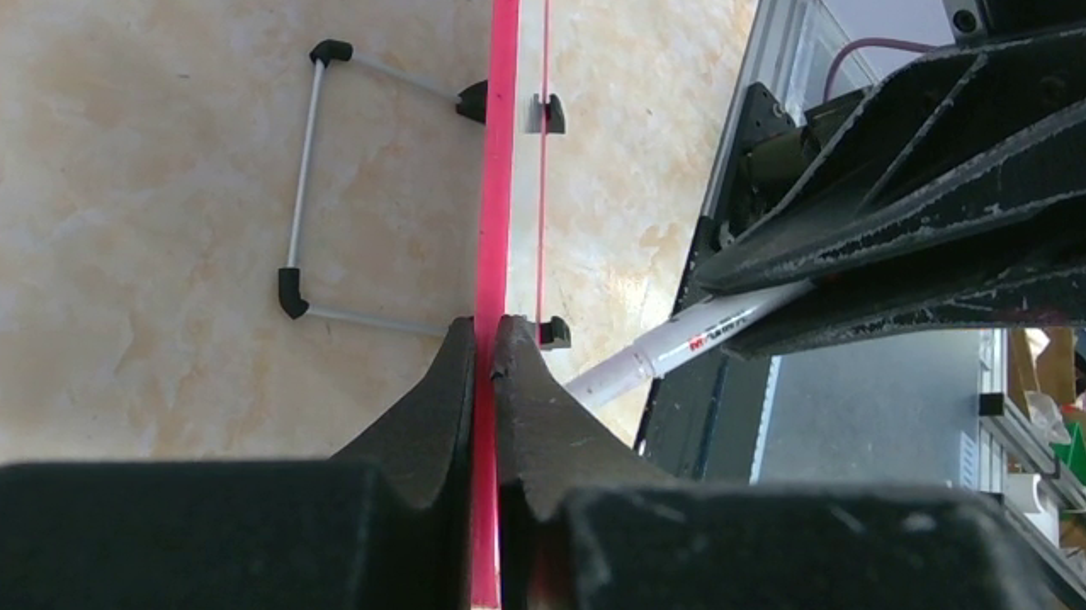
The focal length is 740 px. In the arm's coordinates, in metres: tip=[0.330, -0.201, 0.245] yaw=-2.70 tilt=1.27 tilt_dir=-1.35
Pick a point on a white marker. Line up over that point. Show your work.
White marker: at (704, 325)
Where the gripper would land: (192, 417)
Gap right in the image ≈ 0.047 m
Gap up in the image ≈ 0.006 m
Image right, in the arm's axes = (cos(yaw), sin(yaw)) = (cos(-2.70), sin(-2.70)) = (-0.904, -0.427)
Image up, in the arm's axes = (-sin(yaw), cos(yaw)) = (0.427, -0.904)
Move = gap right * image right + gap up * image up = 0.047 * (-0.904, -0.427) + 0.006 * (0.427, -0.904) = (-0.040, -0.025) m
Target = tip + move = (0.330, -0.201) + (-0.040, -0.025) = (0.290, -0.226) m
Length of the move = sqrt((-0.040)^2 + (-0.025)^2) = 0.047 m
Lined up to begin with (within 0.02 m)? 0.047 >= 0.02, so no
